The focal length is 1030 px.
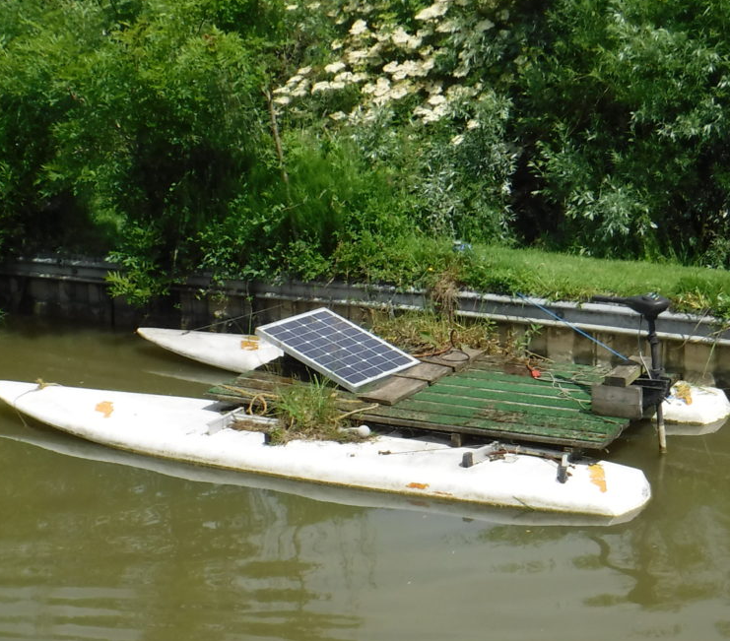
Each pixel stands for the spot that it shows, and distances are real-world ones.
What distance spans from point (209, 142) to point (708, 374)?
528cm

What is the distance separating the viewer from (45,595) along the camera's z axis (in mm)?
5320

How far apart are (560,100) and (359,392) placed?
5.46 m

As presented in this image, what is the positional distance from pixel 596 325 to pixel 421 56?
5481 mm

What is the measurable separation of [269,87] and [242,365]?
3.00 meters

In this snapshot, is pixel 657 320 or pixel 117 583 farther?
pixel 657 320

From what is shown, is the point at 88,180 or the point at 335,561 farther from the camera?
the point at 88,180

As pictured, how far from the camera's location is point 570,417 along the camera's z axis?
7094mm

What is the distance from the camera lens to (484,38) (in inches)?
488

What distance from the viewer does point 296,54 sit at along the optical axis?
14.0 meters

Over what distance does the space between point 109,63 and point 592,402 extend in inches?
225

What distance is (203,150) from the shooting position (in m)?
10.6

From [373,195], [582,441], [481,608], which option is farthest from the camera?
[373,195]

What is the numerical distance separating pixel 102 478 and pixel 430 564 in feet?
8.57

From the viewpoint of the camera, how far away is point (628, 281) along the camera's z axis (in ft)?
30.3

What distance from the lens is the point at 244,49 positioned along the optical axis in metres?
9.76

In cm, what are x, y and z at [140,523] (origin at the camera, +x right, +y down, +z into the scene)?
(-137, 124, 629)

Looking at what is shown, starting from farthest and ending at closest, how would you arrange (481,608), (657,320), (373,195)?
1. (373,195)
2. (657,320)
3. (481,608)

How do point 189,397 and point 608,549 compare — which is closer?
point 608,549

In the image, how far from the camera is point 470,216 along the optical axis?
455 inches

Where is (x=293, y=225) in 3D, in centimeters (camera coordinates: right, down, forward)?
(-72, -95, 1035)

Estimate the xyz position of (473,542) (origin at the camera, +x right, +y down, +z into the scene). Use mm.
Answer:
(625, 1278, 5950)

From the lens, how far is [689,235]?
10835 millimetres
